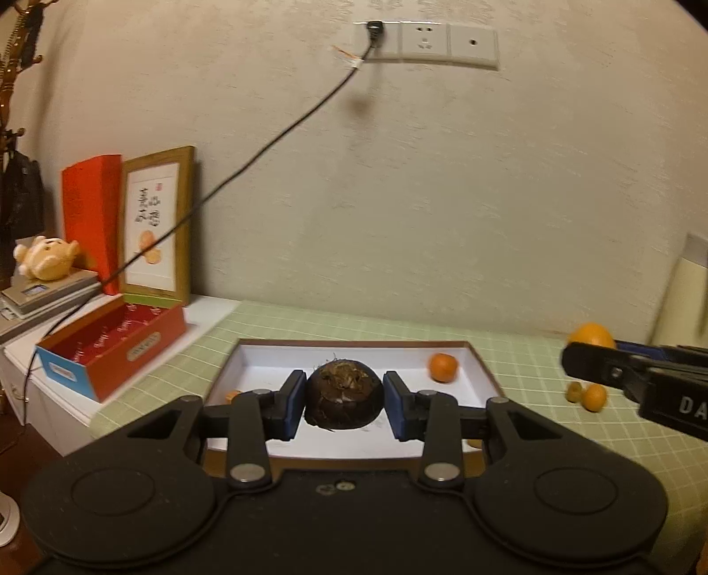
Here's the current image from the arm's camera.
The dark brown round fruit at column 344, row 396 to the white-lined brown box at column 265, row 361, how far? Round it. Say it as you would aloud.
thirty-five centimetres
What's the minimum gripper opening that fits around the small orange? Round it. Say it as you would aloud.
five centimetres
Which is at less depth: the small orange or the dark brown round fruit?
the dark brown round fruit
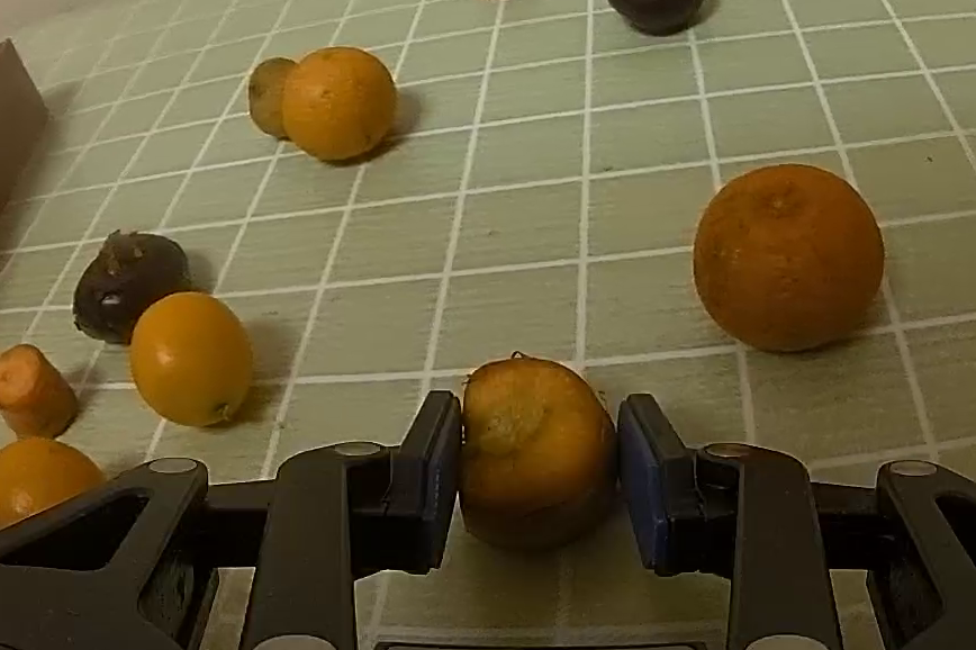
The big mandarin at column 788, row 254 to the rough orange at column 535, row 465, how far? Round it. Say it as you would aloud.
seven centimetres
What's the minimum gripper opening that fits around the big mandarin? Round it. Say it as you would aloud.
four centimetres
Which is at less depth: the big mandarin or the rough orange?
the rough orange
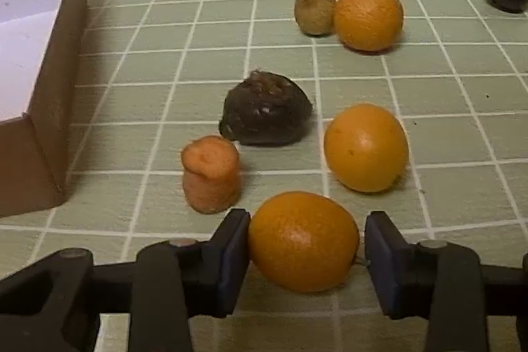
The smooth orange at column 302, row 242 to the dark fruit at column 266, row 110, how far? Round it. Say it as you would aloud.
eight centimetres
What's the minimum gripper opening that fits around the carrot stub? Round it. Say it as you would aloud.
two centimetres
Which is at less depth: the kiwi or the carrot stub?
the carrot stub
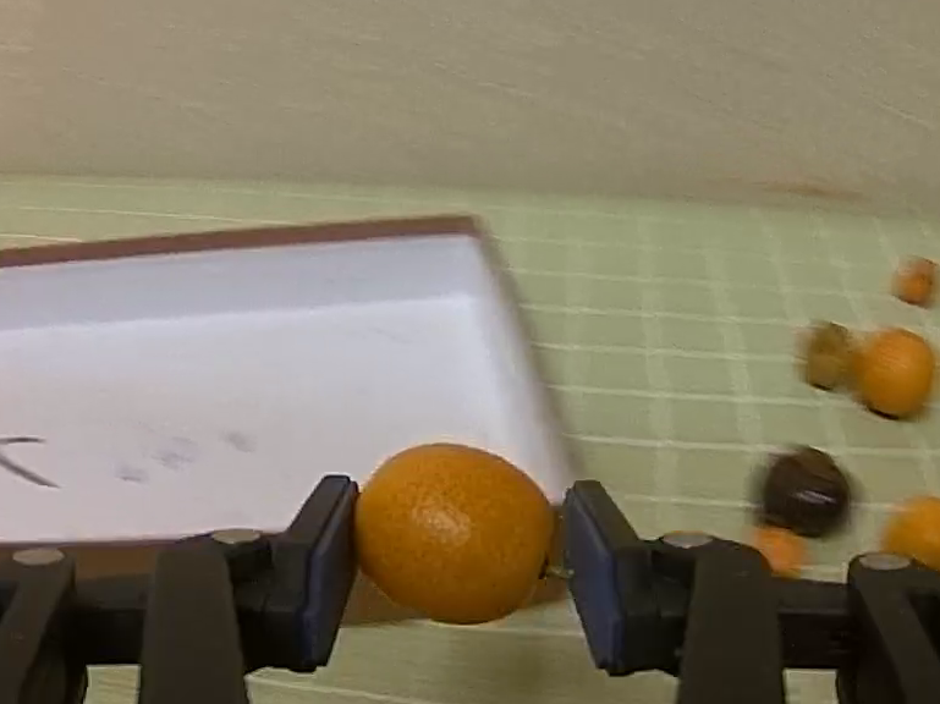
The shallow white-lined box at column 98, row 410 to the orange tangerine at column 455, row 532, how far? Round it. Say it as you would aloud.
twenty-eight centimetres
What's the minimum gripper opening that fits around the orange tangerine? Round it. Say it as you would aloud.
three centimetres
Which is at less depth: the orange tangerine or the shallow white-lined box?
the orange tangerine
